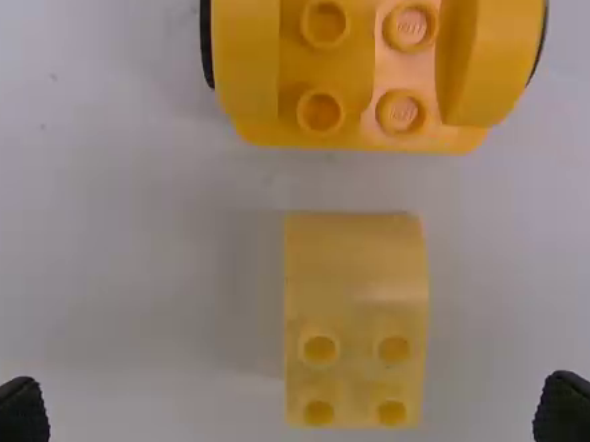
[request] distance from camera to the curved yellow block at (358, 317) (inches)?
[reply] 4.4 inches
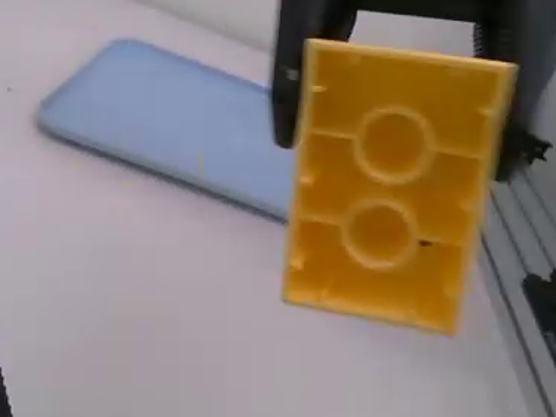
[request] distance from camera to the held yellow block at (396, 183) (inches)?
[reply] 3.8 inches
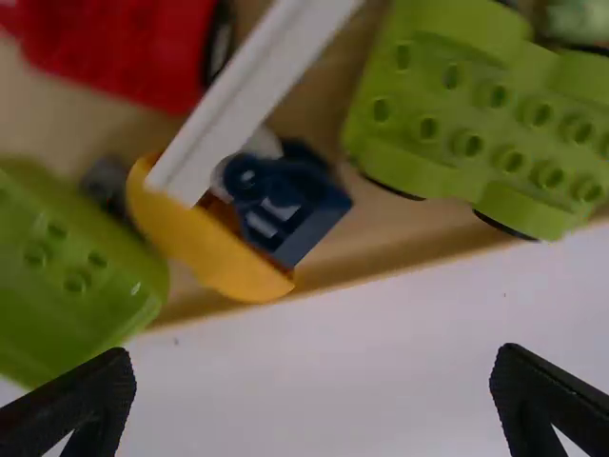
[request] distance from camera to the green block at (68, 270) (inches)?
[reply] 4.5 inches
